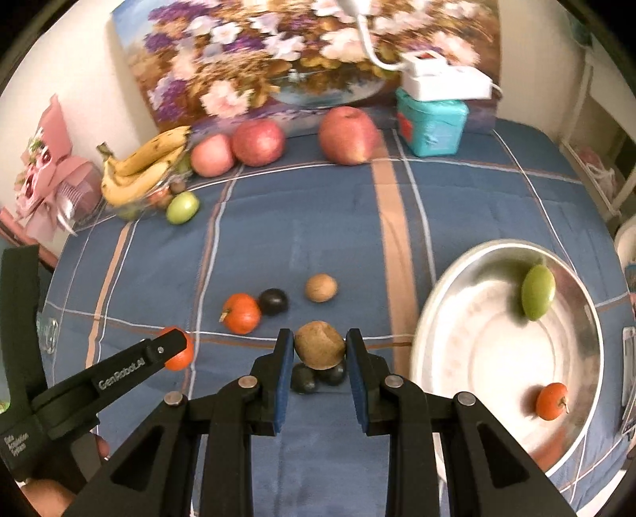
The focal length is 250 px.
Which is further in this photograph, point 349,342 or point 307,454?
point 307,454

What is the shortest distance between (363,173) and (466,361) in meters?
0.232

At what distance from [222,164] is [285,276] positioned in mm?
212

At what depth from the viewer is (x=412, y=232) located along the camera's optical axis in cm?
22.4

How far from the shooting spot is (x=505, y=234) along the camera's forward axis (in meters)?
0.204

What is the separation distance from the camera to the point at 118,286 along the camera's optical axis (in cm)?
28.2

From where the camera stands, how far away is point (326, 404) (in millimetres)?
178

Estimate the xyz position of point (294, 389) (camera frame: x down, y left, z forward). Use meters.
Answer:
(0.094, 0.018, 0.180)

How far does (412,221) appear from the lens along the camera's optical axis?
229 millimetres

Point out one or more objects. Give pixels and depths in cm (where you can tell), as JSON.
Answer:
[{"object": "metal bowl", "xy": [457, 318], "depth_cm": 18.6}, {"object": "dark fruit", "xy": [273, 301], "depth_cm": 20.8}, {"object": "teal box", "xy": [431, 121], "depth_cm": 22.7}, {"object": "small orange fruit", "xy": [551, 401]}, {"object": "flower painting", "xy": [302, 52]}, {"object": "brown kiwi", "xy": [321, 287], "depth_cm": 20.4}]

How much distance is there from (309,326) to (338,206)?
17.1 centimetres

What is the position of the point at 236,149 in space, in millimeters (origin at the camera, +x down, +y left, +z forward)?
(-174, 114, 300)

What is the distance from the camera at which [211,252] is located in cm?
26.8

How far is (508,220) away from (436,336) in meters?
0.170

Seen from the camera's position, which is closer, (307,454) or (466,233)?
(307,454)

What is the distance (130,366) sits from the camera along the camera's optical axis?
3.32 inches

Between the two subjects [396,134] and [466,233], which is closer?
[466,233]

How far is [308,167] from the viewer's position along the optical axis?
0.983 feet
